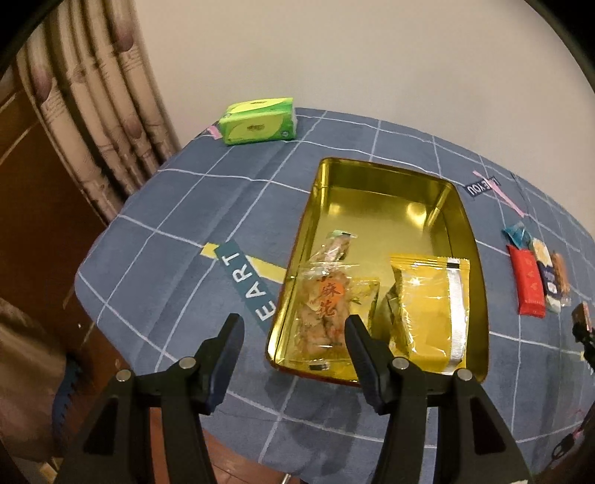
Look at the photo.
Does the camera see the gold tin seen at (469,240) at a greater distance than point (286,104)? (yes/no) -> no
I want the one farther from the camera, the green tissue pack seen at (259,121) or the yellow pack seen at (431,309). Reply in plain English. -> The green tissue pack is further away.
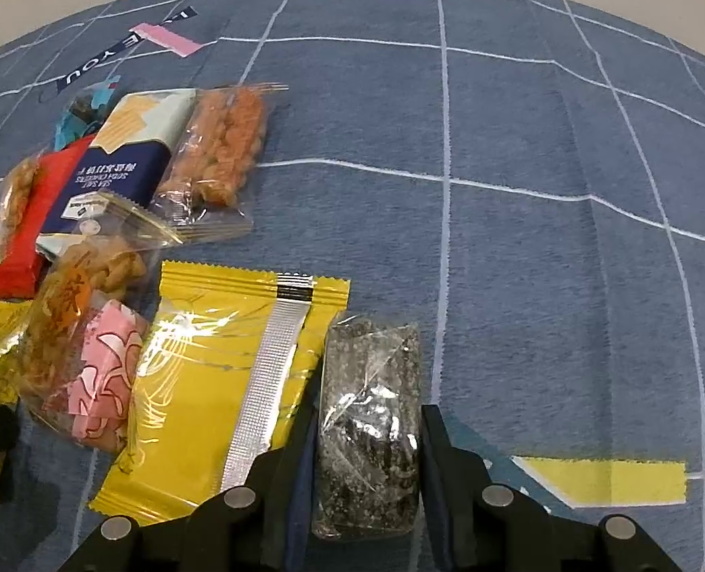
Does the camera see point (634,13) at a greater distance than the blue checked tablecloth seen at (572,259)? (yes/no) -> yes
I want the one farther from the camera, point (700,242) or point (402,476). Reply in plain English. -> Point (700,242) is further away.
